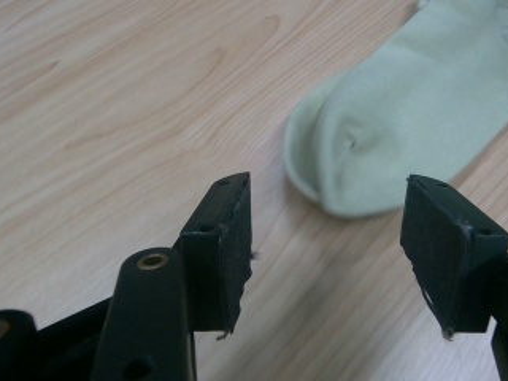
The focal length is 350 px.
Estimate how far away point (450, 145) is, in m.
0.169
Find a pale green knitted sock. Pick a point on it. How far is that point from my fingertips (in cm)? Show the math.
Where the fingertips would meet: pixel (326, 213), depth ≈ 11.4 cm
Pale green knitted sock: pixel (400, 119), depth ≈ 17.1 cm
Forward = object depth − fingertip depth = 17.1 − 11.4 = 5.7 cm
Right of the fingertips ≈ 4.2 cm
Down from the fingertips ≈ -4.3 cm
Total distance = √(forward² + right² + down²) = √(5.7² + 4.2² + (-4.3)²) = 8.3 cm
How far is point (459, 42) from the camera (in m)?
0.191
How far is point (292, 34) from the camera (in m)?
0.209
